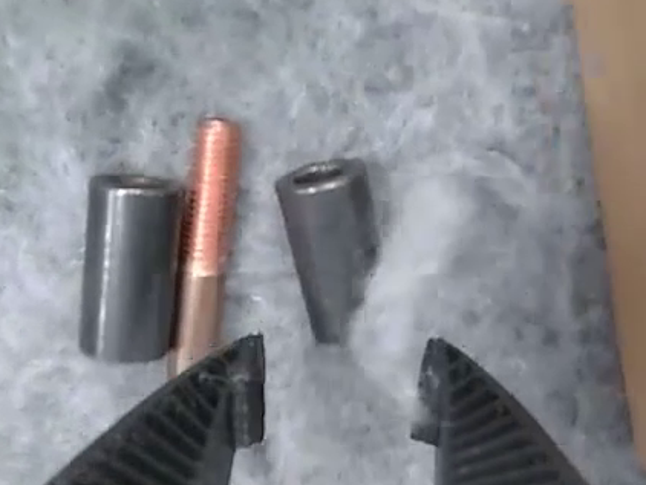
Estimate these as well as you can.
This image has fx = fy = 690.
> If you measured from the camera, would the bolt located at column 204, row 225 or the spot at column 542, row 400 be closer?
The bolt located at column 204, row 225.
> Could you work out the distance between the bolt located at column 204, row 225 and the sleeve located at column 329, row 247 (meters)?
0.026 m.
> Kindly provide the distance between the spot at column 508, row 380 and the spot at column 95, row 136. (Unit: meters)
0.107 m.
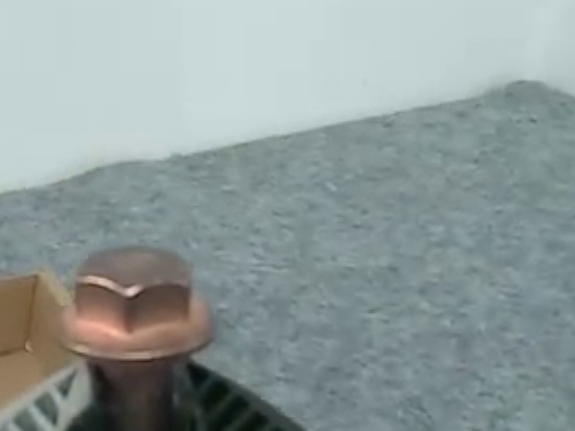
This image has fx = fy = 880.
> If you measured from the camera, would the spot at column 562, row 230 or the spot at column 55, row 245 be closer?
The spot at column 55, row 245.
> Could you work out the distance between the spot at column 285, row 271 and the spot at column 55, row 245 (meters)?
0.116 m.
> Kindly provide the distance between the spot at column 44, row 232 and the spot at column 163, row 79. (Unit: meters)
0.119 m.
